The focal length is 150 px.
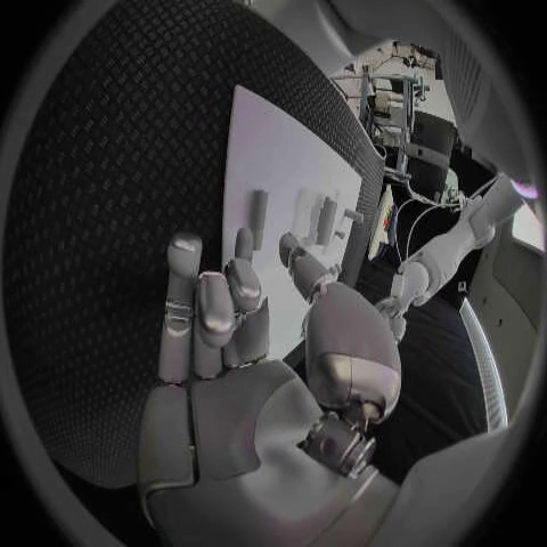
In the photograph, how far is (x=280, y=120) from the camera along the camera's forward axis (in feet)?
0.449

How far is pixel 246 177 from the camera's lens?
0.450 ft

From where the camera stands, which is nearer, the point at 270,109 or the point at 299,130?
the point at 270,109

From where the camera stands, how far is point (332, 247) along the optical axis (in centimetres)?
32.6

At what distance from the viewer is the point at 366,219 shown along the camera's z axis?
49.7cm

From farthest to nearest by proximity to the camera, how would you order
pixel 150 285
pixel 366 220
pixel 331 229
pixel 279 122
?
pixel 366 220
pixel 331 229
pixel 279 122
pixel 150 285

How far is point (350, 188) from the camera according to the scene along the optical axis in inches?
12.14

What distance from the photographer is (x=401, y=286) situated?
30.6 cm

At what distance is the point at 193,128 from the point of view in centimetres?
9.2

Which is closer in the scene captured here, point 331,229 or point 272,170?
point 272,170

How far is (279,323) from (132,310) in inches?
9.04

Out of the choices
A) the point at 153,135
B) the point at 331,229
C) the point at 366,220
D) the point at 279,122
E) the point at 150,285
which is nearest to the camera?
the point at 153,135

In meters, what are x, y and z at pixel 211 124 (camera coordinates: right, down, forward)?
(-0.048, -0.099, 0.100)

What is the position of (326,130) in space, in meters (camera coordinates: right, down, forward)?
(0.091, -0.181, 0.193)

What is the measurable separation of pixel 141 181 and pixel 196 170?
4.5 centimetres

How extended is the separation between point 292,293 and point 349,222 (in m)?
0.237

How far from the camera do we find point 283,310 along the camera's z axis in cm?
26.7

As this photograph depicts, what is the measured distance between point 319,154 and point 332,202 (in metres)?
0.062

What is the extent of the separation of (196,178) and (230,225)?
0.159ft

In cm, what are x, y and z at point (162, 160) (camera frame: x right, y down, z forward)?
(-8.1, -6.8, 8.7)

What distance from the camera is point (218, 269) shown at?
0.512 feet

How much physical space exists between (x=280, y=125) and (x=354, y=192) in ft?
0.939

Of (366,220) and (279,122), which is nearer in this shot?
(279,122)
